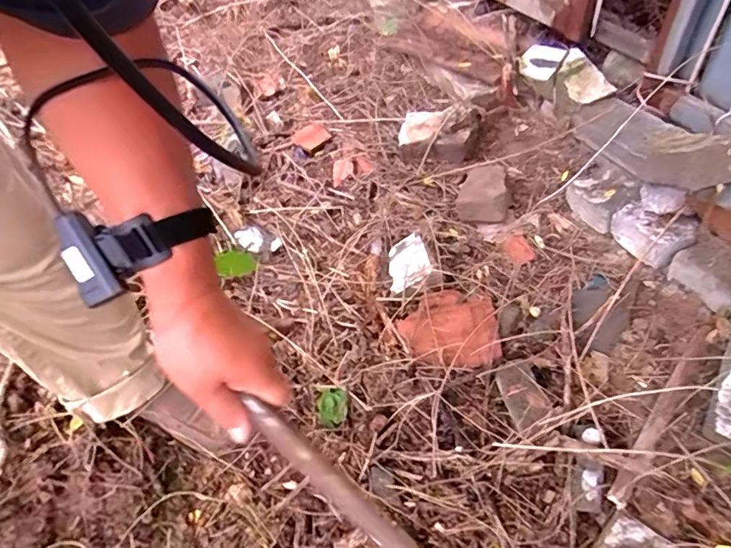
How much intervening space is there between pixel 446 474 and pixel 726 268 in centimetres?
51.7

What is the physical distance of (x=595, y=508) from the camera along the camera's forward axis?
65.5 centimetres

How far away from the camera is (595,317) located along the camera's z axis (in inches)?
30.93

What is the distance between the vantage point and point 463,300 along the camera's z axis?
0.849 meters

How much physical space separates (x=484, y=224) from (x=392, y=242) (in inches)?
7.51

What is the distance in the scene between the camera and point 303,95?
4.633ft

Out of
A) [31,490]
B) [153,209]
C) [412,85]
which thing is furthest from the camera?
[412,85]

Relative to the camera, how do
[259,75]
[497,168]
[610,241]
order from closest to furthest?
1. [610,241]
2. [497,168]
3. [259,75]

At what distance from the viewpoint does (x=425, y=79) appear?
1.303 metres

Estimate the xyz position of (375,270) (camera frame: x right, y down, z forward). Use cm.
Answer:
(2.2, -0.8, 98.3)

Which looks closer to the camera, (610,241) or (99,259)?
(99,259)

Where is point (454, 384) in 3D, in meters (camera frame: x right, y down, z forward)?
(0.151, 0.186, 0.825)

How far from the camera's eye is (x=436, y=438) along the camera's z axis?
29.65 inches

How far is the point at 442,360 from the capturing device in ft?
2.784

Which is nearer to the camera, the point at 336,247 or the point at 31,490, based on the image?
the point at 31,490

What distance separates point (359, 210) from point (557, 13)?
65.9 centimetres

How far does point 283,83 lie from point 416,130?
0.557m

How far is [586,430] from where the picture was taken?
0.676 meters

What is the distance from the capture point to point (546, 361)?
78.3 cm

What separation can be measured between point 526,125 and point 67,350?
1.012m

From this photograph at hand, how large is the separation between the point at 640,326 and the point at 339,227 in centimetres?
61.8

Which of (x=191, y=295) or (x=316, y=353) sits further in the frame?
(x=316, y=353)

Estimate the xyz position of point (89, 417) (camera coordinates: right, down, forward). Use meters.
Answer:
(-0.392, 0.204, 0.734)
